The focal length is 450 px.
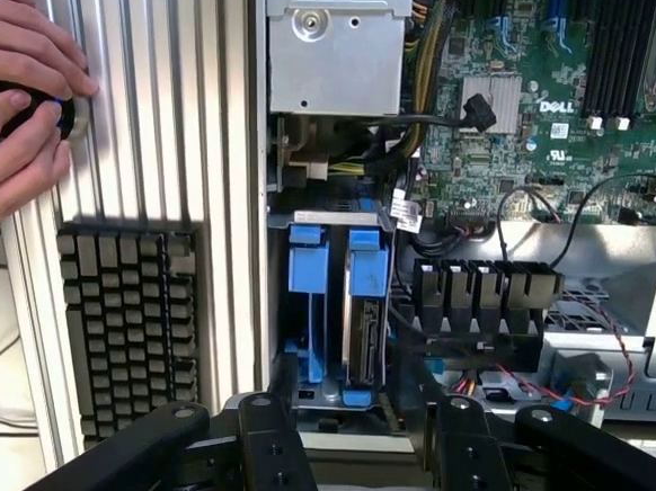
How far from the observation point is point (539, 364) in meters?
0.326

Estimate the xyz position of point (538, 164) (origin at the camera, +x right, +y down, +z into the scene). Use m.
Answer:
(0.172, -0.066, 0.367)

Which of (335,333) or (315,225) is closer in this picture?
(315,225)

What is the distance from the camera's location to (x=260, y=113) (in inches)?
8.32

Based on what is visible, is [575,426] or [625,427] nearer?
[575,426]

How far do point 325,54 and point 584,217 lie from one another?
28.6 cm

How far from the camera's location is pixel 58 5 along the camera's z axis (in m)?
0.356

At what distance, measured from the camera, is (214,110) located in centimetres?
37.9

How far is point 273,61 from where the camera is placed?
0.683ft

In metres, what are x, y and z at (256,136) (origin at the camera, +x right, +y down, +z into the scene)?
(-0.035, -0.053, 0.215)

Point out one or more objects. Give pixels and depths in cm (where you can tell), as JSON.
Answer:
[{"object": "dark keyboard", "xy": [125, 329], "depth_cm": 40.8}, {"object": "empty-looking blue plastic carrier", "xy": [306, 294]}, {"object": "disk", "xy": [365, 327], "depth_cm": 26.4}]

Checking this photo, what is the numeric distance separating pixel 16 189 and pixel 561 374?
0.406 meters

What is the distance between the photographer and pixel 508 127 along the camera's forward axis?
0.349m

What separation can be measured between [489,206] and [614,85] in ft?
0.423

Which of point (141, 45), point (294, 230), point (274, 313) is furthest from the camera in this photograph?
point (141, 45)

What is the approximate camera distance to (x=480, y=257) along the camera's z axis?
1.308 ft

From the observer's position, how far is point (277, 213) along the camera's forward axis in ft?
0.838

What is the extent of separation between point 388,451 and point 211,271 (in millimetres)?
233
